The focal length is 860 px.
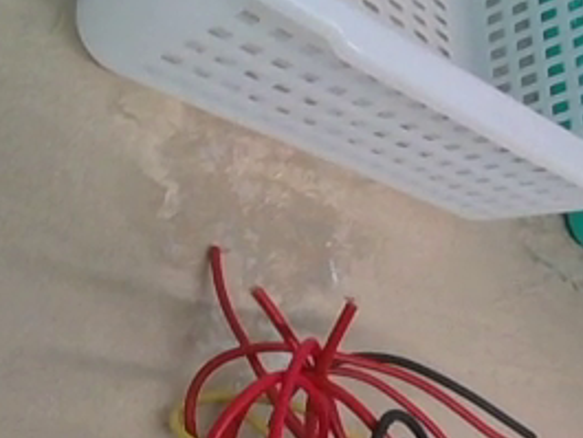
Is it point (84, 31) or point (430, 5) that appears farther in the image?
point (430, 5)

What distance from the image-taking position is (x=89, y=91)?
296 mm

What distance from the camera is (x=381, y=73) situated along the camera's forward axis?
8.75 inches

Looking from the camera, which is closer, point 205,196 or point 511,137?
point 511,137

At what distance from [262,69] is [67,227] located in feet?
0.247

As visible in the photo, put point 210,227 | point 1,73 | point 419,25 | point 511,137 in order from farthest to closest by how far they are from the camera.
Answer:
point 419,25 > point 210,227 > point 1,73 > point 511,137

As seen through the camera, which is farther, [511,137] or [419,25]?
[419,25]

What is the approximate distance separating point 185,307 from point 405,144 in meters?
0.094

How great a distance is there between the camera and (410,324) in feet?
1.139

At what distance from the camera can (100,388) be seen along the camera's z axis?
0.845 feet

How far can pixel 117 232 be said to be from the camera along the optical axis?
281 mm

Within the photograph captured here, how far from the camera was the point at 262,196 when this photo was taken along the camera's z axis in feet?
1.064

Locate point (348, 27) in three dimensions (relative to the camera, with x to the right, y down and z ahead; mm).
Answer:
(15, -46, 215)

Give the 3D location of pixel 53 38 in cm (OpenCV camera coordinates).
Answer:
(-7.3, -5.6, 29.5)

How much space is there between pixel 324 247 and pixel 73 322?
0.350 ft

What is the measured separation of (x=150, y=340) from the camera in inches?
10.75

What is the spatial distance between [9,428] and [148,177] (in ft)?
0.312

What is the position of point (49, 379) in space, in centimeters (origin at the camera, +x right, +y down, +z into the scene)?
(-6.7, 4.6, 25.0)

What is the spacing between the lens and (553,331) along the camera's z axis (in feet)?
1.338

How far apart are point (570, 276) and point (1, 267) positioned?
0.950 ft

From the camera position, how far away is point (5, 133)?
27.2 cm

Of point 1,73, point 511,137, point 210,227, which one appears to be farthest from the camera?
point 210,227

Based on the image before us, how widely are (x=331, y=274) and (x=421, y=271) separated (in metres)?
0.052
